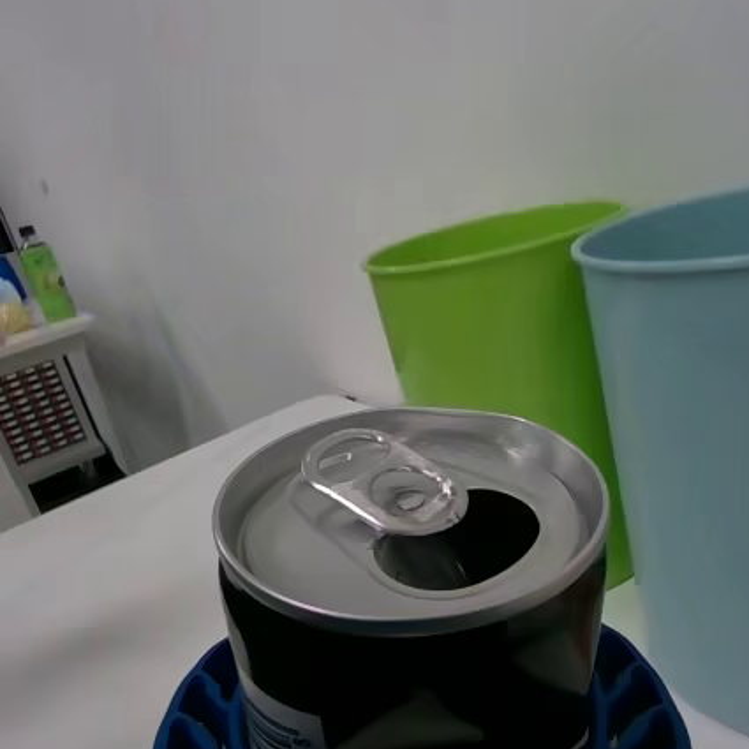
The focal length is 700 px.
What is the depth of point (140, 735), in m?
0.404
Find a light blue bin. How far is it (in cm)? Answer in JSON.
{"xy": [723, 356], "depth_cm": 23.9}
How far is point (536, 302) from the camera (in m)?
0.355
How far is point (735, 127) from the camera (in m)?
0.374
